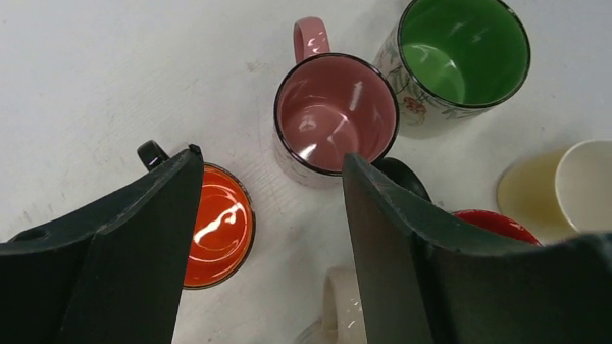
How far the fingers are from the pink-lined mug @ <335, 114>, in cm? Reply in plain English.
Answer: About 24cm from the pink-lined mug @ <335, 114>.
gripper to the orange mug @ <222, 224>: go left or go right? Reply in plain English.
Answer: That's left.
How far forward along the approach axis does the orange mug @ <222, 224> sit relative to the gripper's fingertips, in cm? Reply in plain English.
Answer: Estimated 5cm.
